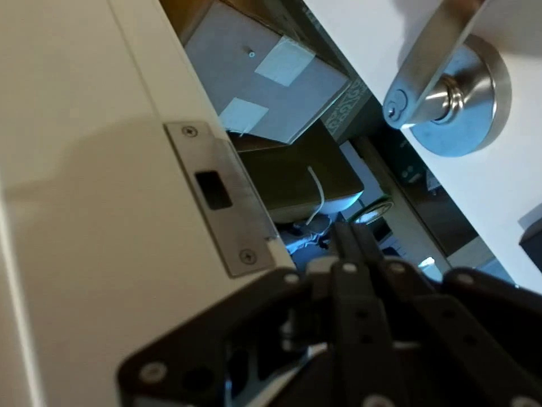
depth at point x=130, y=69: 0.296 m
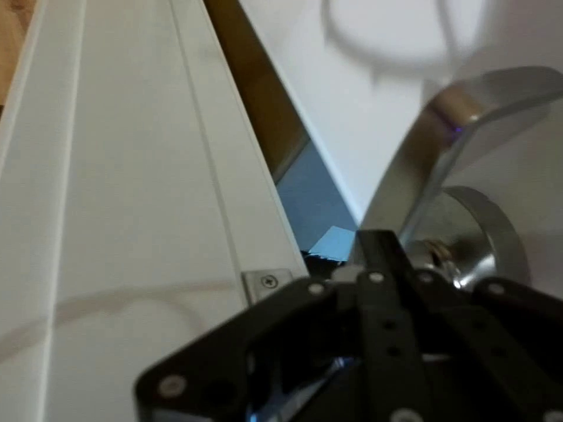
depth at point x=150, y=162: 0.317 m
